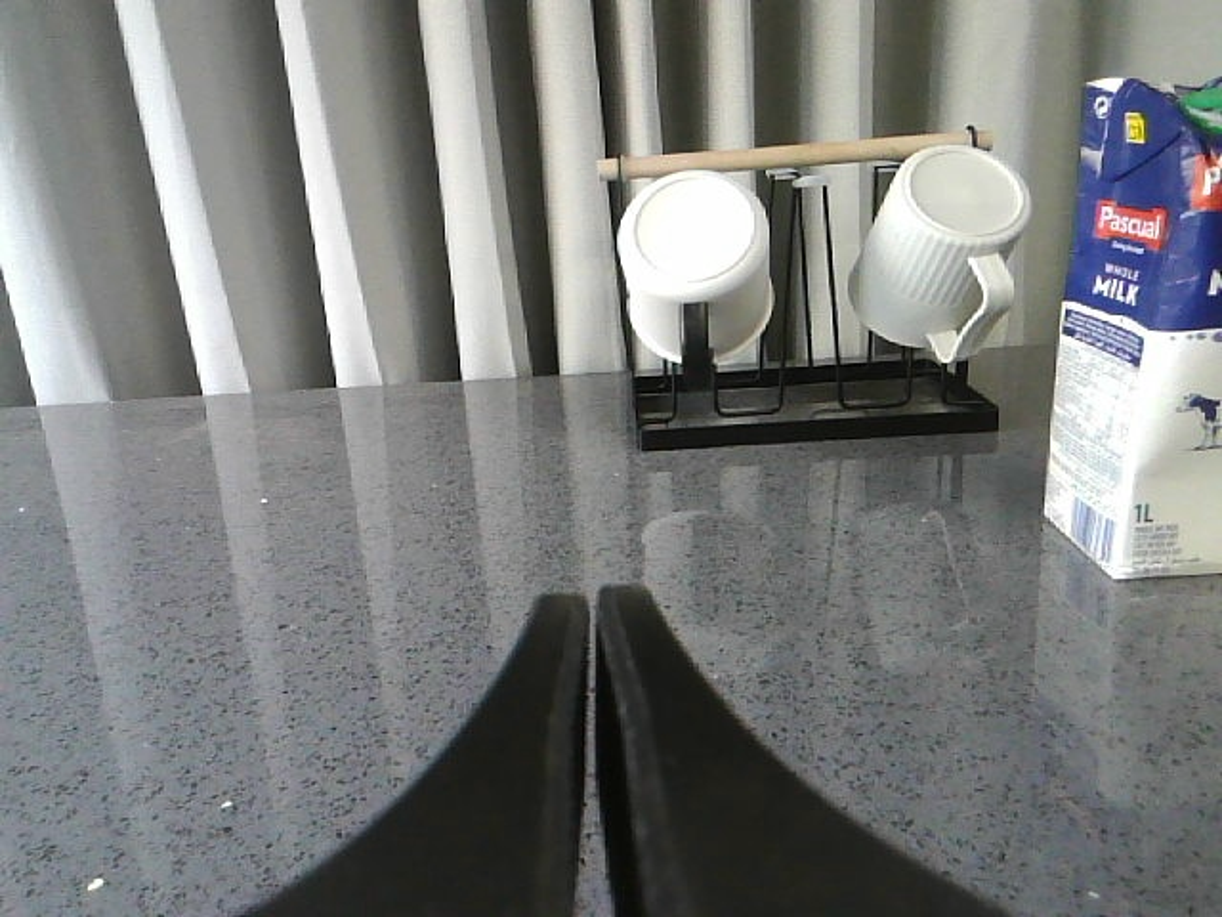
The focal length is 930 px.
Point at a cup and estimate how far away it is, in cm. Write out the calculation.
Location: (930, 285)
Edge pixels: (906, 345), (988, 156)
Span in the image = sqrt((988 - 906)^2 + (345 - 156)^2) = 206 px
Physical span: about 11.7 cm
Distance = focal length * physical span / span in the image = 930 * 11.7 / 206 = 52.8 cm
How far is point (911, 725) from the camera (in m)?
0.320
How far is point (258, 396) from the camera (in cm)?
79.1
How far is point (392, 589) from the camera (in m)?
0.442
